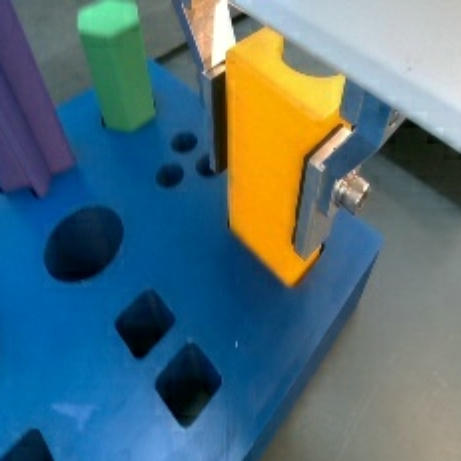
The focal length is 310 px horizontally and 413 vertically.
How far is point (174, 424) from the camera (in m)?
0.12
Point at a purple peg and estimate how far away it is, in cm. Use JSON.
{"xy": [24, 110], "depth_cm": 16.2}
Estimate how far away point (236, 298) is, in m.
0.15
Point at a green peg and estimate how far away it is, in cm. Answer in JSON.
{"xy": [114, 62], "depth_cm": 18.6}
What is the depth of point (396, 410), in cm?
17.7
